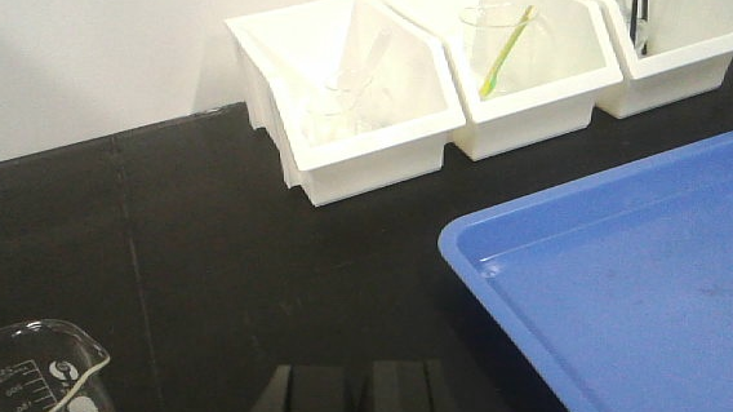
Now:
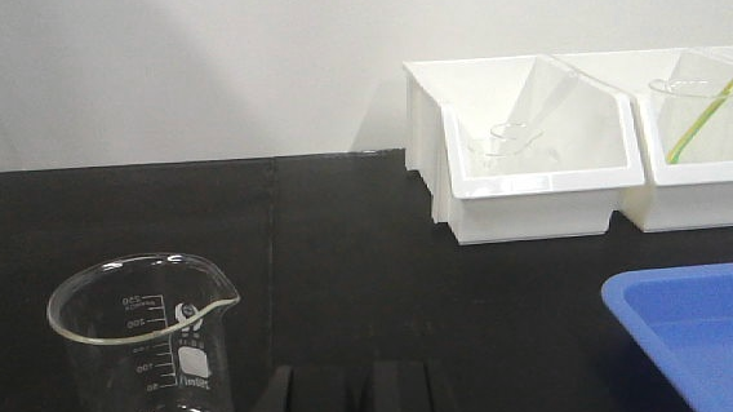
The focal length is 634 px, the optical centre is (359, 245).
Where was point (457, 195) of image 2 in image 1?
[301, 168]
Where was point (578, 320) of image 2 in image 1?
[425, 267]
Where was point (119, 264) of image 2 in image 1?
out of view
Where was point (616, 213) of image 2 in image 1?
[448, 145]
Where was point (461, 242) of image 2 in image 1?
[316, 204]
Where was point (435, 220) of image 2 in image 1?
[288, 184]
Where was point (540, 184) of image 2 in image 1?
[374, 142]
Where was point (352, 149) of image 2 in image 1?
[195, 109]
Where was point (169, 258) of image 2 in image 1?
[29, 326]
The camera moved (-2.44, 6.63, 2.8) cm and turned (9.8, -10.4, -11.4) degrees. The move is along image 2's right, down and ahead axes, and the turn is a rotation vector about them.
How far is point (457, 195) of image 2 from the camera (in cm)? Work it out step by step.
In image 1: (301, 168)
Lens distortion: small
With the camera's turn undone = (301, 168) rotated by (-9.8, 10.4, 11.4) degrees = (421, 278)
Parallax in y = 278 - 195 = 83 px
Pixels from centre = 278 - 245 = 33 px
Depth = (focal length * move down - pixels from centre * move ahead) / parallax = (634 * 6.63 - 33 * 2.8) / 83 = (4203.42 - 92.4) / 83 = 4111.02 / 83 = 49.5 cm
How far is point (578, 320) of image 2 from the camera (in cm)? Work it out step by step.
In image 1: (425, 267)
Lens distortion: small
With the camera's turn undone = (425, 267) rotated by (-9.8, 10.4, 11.4) degrees = (530, 405)
Parallax in y = 405 - 320 = 85 px
Pixels from centre = 405 - 245 = 160 px
Depth = (focal length * move down - pixels from centre * move ahead) / parallax = (634 * 6.63 - 160 * 2.8) / 85 = (4203.42 - 448) / 85 = 3755.42 / 85 = 44.2 cm
